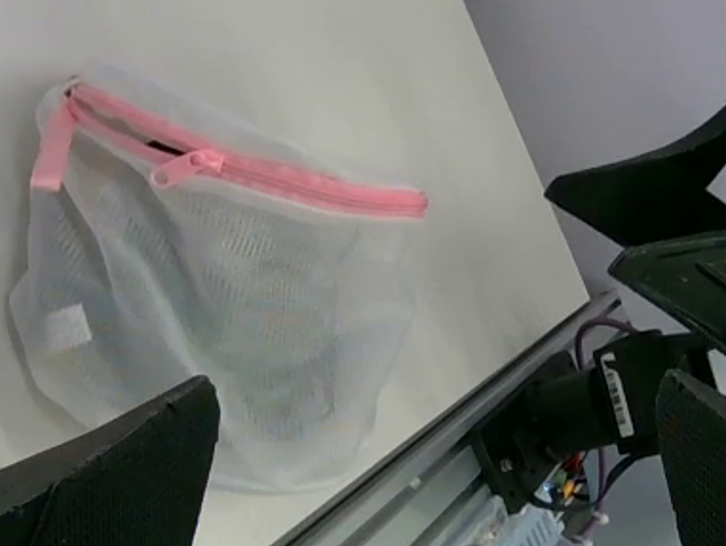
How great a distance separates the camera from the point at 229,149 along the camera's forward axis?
0.925 ft

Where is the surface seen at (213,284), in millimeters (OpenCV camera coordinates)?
(-58, 5, 299)

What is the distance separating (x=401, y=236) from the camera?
32.9 centimetres

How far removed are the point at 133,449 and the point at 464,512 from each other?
0.42m

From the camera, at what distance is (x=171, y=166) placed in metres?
0.28

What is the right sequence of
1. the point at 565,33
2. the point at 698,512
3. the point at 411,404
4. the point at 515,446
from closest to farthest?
the point at 698,512, the point at 411,404, the point at 515,446, the point at 565,33

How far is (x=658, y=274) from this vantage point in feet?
0.95

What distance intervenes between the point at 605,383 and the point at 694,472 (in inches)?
16.64

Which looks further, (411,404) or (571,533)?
(571,533)

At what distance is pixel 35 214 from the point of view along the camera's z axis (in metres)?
0.29

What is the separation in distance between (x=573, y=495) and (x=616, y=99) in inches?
17.18

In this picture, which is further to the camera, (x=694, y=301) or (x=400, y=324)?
(x=400, y=324)

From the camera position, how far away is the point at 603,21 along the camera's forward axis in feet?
2.60

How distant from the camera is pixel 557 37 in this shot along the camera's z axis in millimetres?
823

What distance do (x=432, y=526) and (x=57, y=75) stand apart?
0.34 metres

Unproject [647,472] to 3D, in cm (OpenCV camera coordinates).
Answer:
(30.0, 21.1, 75.4)

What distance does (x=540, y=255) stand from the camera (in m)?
0.74

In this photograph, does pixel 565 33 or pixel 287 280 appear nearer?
pixel 287 280

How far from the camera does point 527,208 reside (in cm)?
75.0

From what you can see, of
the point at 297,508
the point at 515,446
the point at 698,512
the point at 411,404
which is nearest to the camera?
the point at 698,512

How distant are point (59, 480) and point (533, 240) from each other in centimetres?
67.5

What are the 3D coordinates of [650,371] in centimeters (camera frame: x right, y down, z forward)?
(20.3, 7.0, 50.5)
